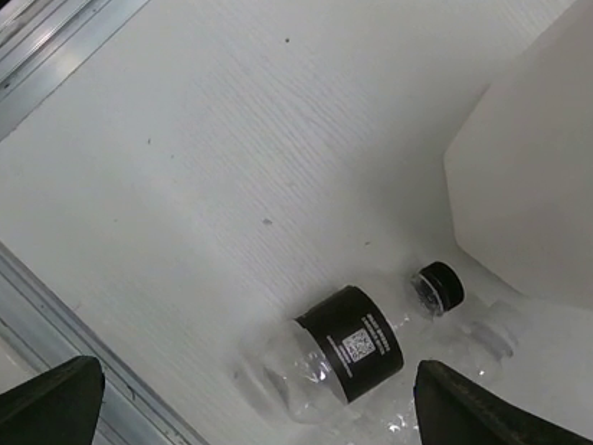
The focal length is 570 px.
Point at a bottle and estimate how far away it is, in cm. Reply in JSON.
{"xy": [349, 344], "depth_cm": 32.8}
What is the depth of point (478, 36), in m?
0.39
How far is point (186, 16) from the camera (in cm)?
36.3
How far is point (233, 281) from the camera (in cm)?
37.7
